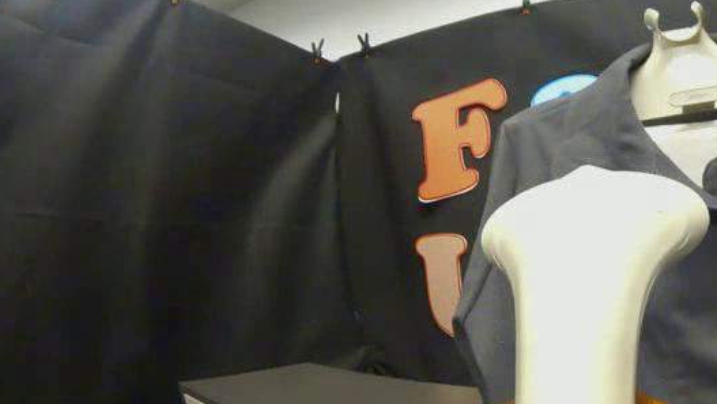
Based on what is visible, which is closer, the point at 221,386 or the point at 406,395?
the point at 406,395

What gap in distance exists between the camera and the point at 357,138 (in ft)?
4.438

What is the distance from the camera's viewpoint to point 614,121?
0.994ft

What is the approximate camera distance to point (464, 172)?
105.9 cm

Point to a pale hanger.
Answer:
(693,70)

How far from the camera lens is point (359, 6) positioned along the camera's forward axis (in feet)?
7.233

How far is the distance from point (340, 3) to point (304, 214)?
165.3 cm

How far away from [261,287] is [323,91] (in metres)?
0.707

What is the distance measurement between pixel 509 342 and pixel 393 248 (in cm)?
90.5

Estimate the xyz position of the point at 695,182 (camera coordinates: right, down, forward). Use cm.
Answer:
(23.1, -1.8, 24.5)

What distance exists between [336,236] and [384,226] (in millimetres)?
154

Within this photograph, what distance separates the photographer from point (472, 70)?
3.693 feet

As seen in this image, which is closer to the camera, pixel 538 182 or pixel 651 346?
pixel 651 346

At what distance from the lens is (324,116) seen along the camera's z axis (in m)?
1.394

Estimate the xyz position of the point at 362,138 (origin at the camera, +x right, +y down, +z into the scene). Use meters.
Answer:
(0.005, -0.215, 1.341)

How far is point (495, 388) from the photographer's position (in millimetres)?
292

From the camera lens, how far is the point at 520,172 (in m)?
0.369

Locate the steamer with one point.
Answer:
(580,363)

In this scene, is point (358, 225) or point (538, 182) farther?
point (358, 225)
